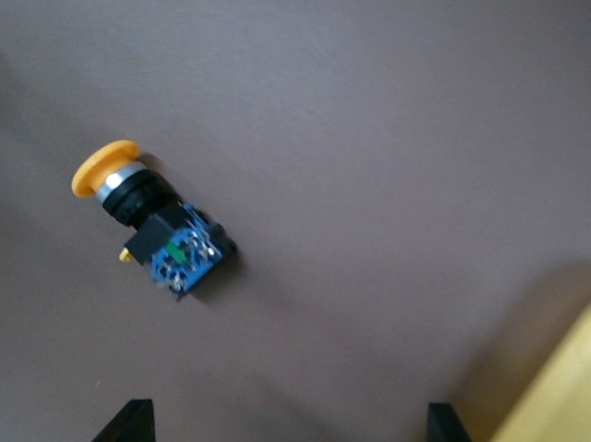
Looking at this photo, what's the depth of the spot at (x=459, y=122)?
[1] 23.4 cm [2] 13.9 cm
[1]

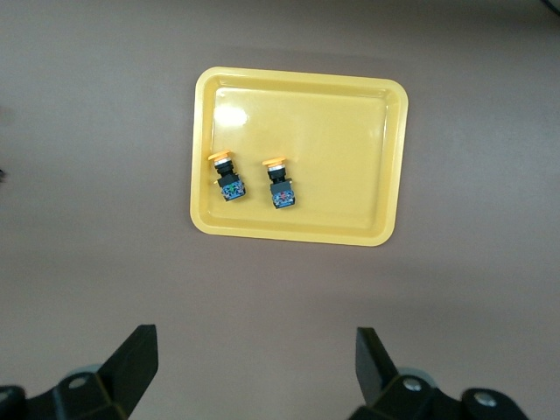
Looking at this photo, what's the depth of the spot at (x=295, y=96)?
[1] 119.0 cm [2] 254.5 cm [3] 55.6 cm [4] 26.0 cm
[3]

